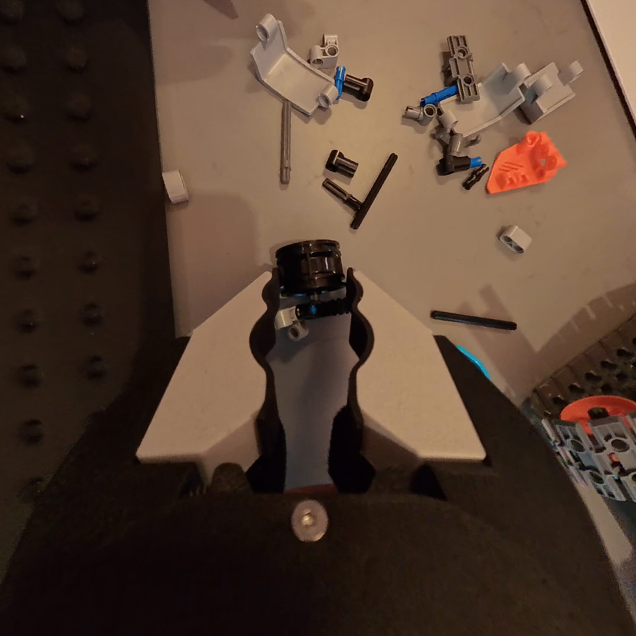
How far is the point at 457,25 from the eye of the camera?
0.583 feet

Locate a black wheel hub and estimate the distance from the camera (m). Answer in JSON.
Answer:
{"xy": [310, 266], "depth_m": 0.135}

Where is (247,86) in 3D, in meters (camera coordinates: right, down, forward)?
(-0.038, -0.123, 0.159)

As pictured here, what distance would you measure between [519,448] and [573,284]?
16.2 cm

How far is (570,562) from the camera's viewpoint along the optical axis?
2.01 inches

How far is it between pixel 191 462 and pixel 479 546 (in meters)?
0.051

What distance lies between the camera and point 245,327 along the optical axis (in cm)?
9.6

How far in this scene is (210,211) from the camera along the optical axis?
0.507 ft

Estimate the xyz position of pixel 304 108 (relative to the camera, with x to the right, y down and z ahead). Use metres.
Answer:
(-0.008, -0.110, 0.159)

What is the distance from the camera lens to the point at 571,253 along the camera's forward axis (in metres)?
0.183

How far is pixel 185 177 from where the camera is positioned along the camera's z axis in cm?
15.3

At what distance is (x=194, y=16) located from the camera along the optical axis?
156 millimetres

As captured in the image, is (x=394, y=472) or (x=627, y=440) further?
(x=627, y=440)

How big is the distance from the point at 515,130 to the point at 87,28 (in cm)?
22.2

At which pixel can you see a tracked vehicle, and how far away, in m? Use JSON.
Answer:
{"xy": [625, 451], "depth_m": 0.132}

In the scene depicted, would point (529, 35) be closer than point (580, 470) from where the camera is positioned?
No

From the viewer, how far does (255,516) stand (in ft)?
0.168

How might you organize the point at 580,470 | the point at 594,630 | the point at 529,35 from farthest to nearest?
the point at 529,35, the point at 580,470, the point at 594,630

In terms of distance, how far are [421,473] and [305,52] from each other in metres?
0.204
